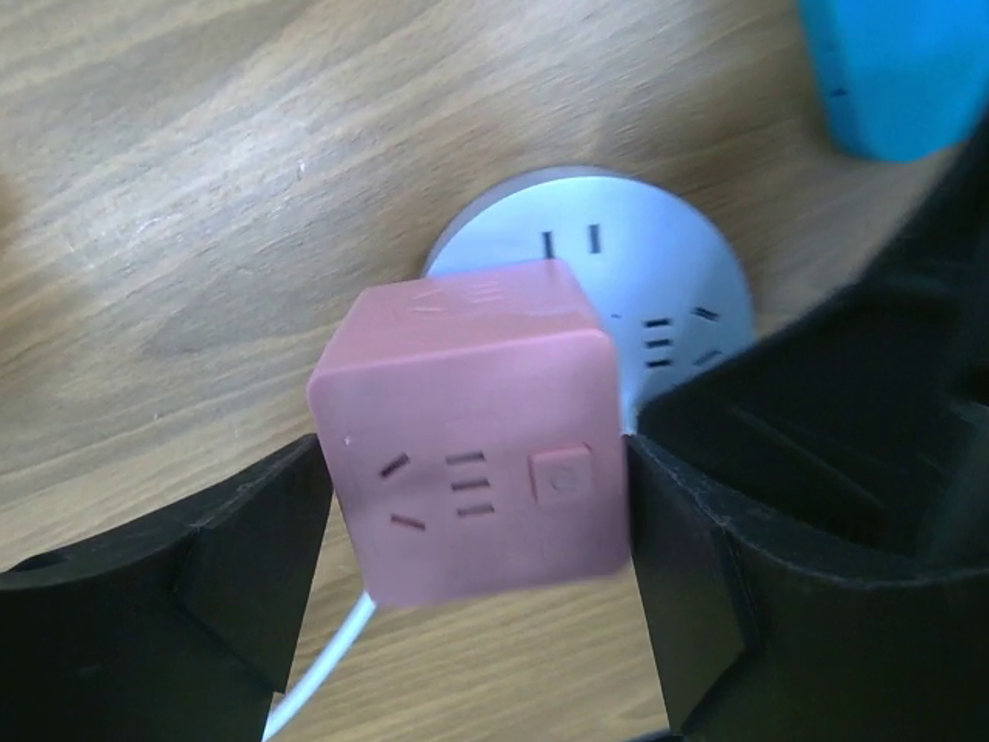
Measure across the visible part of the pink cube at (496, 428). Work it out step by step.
Actual size ~ 5.7 cm
Edges: (326, 458), (618, 408)
Size in pixels = sqrt((618 - 326)**2 + (458 - 408)**2) = 296 px
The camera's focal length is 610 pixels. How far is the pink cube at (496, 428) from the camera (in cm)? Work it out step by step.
Depth = focal length * actual size / size in pixels = 610 * 5.7 / 296 = 11.7 cm
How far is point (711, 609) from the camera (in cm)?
8.7
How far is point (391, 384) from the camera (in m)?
0.112
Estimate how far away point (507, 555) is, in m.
0.126
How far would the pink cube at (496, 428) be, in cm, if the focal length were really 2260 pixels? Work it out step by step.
Depth = focal length * actual size / size in pixels = 2260 * 5.7 / 296 = 43.5 cm
